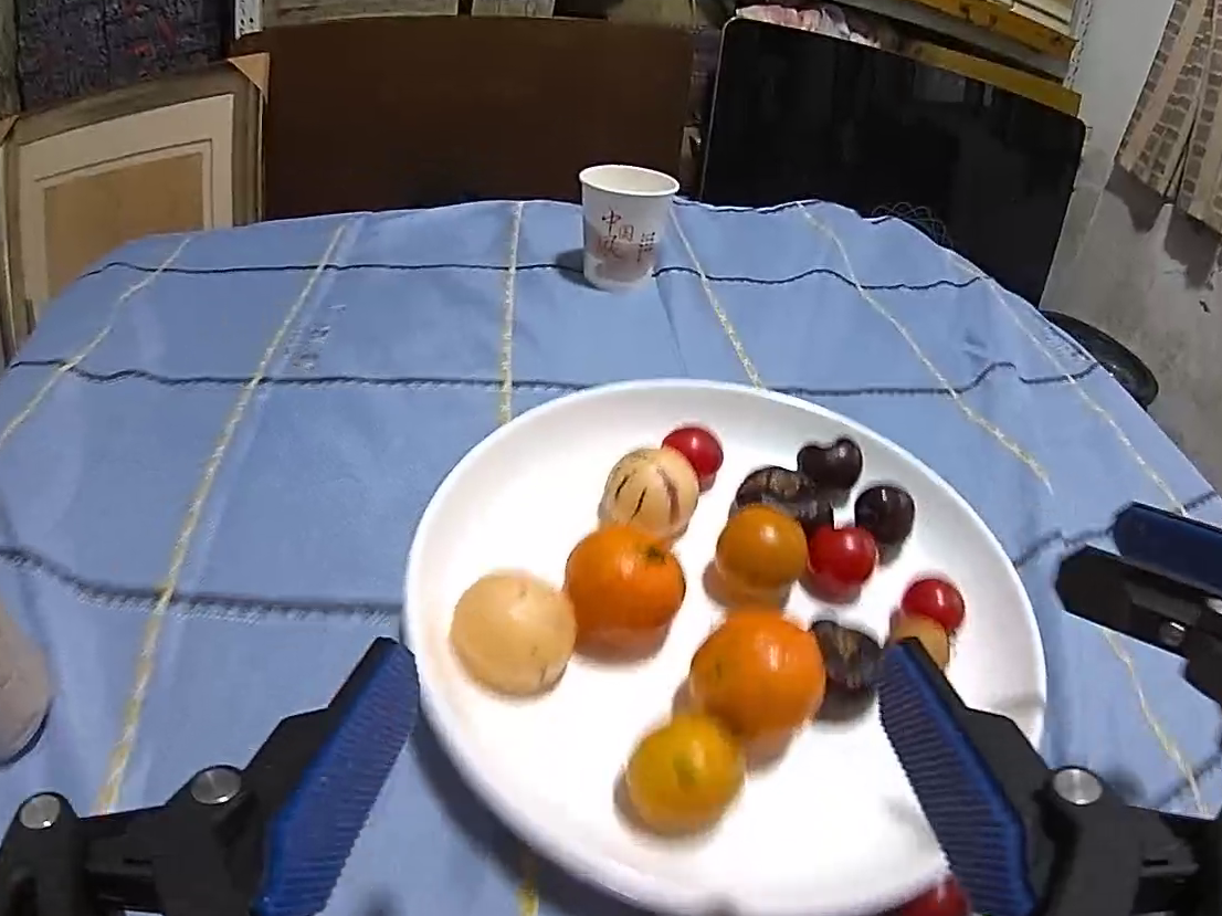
Would the paper cup have a smaller row number than the small red tomato seen at x=934, y=598 in an image array where row 0 is the top?
yes
Moving at the same steady speed straight from the camera, which could the gripper reach last, the small red tomato seen at x=934, y=598 or the paper cup?
the paper cup
Suppose the wrist-camera picture is spun 180 degrees. Of the small red tomato seen at x=934, y=598 or the paper cup, which ends up closer to the image's top?
the small red tomato
Which direction would be a mistaken instruction for sliding from the small red tomato seen at x=934, y=598 over to the paper cup in this image, left or right?
right
Of the statements the small red tomato seen at x=934, y=598 is nearer or the paper cup is nearer, regarding closeness to the lens, which one is an error?
the paper cup is nearer
If the paper cup is going to bump into the small red tomato seen at x=934, y=598 by moving sideways, it has to move which way in the picture, right or left?
right
